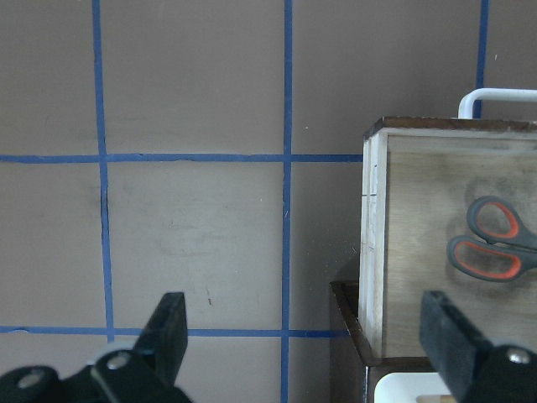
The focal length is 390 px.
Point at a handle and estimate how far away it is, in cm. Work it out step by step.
Position in the image: (521, 260)
Opposite edges: (485, 279), (494, 246)
Apparent size = √((494 − 485)² + (279 − 246)²) = 34 px
Physical size ≈ 3.4 cm
Distance = focal length × physical size / apparent size = 390 × 3.4 / 34 = 39.0 cm
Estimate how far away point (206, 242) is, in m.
0.516
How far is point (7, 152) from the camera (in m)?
0.507
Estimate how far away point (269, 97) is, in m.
0.495
